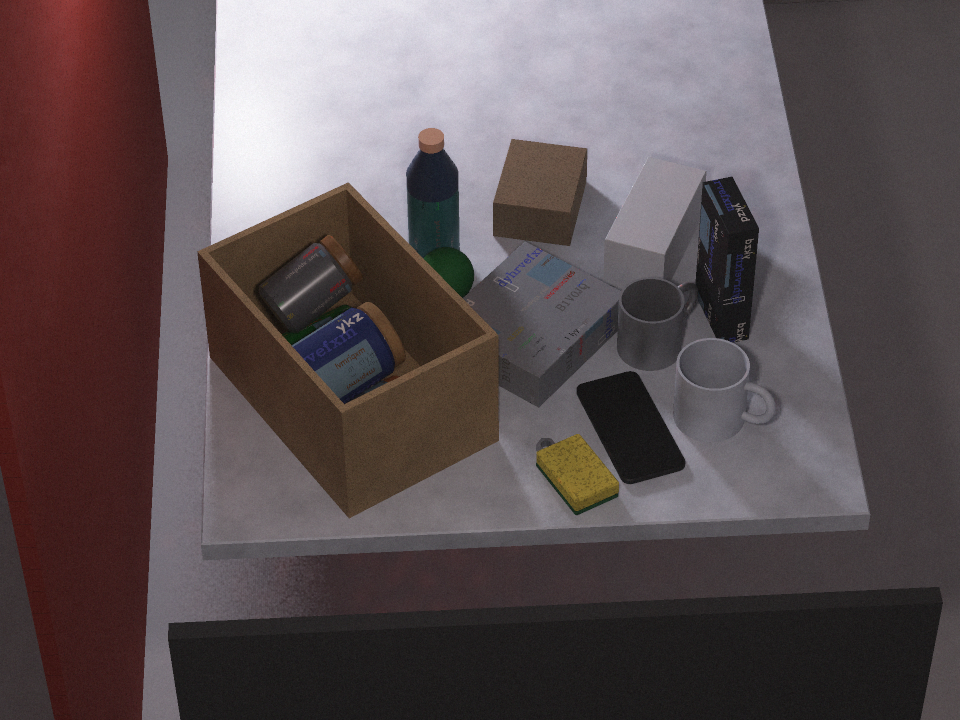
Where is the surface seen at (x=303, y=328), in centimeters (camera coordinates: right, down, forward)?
(-19.9, -3.5, 290.3)

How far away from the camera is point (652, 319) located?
3.018 meters

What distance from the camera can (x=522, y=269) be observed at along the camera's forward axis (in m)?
3.022

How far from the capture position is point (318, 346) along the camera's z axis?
2.800 m

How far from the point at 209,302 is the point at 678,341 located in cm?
53.8

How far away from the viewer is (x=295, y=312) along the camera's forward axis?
2875mm

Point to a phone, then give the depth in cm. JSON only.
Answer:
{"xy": [630, 427], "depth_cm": 290.4}

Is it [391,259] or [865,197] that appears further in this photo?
[865,197]

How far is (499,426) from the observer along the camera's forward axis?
291.8cm

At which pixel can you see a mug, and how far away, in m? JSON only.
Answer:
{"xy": [652, 322], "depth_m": 2.921}

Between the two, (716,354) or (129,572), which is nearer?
(716,354)

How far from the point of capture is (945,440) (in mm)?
4130

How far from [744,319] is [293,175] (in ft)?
2.017

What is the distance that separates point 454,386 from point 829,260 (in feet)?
5.766

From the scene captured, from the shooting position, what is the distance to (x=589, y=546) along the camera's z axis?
3.983 m

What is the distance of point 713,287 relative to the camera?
2.979m

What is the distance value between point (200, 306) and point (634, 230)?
1.475m

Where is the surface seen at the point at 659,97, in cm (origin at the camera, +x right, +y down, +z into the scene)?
(23.1, -33.7, 331.5)

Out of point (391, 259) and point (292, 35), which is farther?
point (292, 35)
